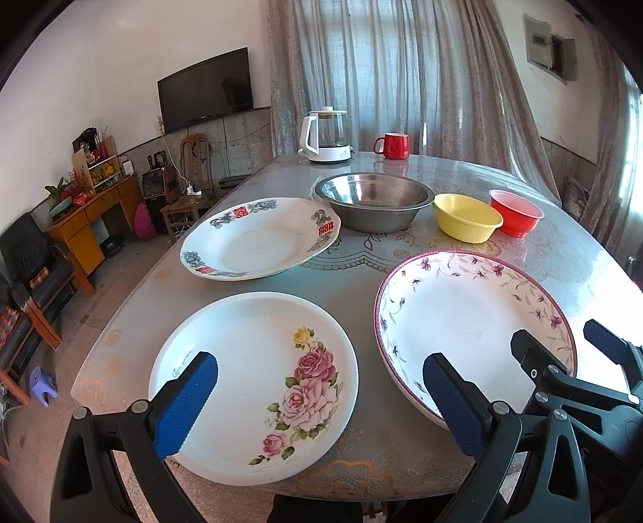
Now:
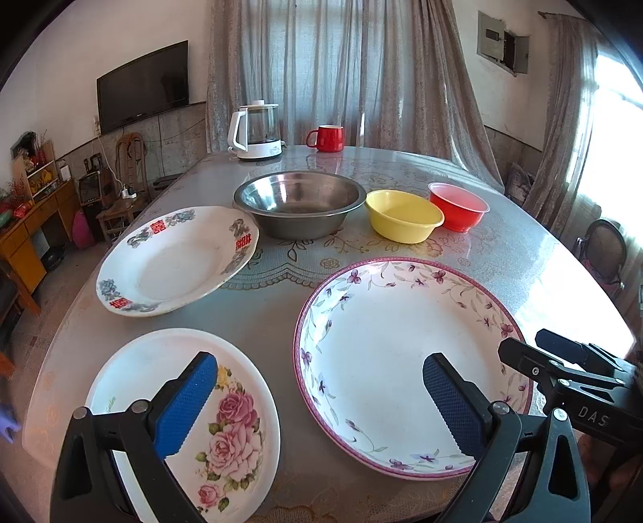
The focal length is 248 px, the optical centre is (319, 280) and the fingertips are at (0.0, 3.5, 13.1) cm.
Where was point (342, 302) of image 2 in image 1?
[414, 285]
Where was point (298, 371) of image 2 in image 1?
[378, 333]
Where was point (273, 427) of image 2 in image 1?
[351, 380]
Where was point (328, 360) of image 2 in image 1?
[402, 330]
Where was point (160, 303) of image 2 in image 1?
[247, 272]
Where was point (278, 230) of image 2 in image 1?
[356, 222]
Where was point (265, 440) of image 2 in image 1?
[342, 392]
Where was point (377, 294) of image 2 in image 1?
[445, 281]
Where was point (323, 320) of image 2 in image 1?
[398, 297]
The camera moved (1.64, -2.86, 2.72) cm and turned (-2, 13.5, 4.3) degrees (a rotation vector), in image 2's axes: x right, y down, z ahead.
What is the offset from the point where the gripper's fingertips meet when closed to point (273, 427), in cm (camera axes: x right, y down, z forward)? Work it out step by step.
Same point in image 1: (351, 380)
Lens distortion: too large to triangulate
Depth: about 11.8 cm
Right of the camera: about -2.6 cm
Down from the camera: about 8.2 cm
From the fingertips = (right, down, depth) - fingertips = (-2.6, 8.2, 11.8) - (0.0, 3.5, 13.1) = (-2.6, 4.7, -1.3) cm
Would closing now pinch that exact spot? no
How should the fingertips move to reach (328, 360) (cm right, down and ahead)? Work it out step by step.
Same point in image 1: (402, 330)
Lens distortion: small
Corrected for the turn = (402, 330) rotated by (2, -13.5, -4.3) degrees = (343, 315)
Parallax in y = 315 - 360 = -45 px
Pixels from centre = 315 - 280 = 35 px
Depth = (focal length * move down - pixels from centre * move ahead) / parallax = (248 * (-2.86) - 35 * 2.72) / (-45) = (-709.28 - 95.2) / (-45) = -804.48 / (-45) = 17.9 cm
Right of the camera: about 0.7 cm
Down from the camera: about 6.0 cm
From the fingertips = (right, down, depth) - fingertips = (0.7, 6.0, 17.9) - (0.0, 3.5, 13.1) = (0.7, 2.5, 4.8) cm
Would closing now pinch that exact spot? no
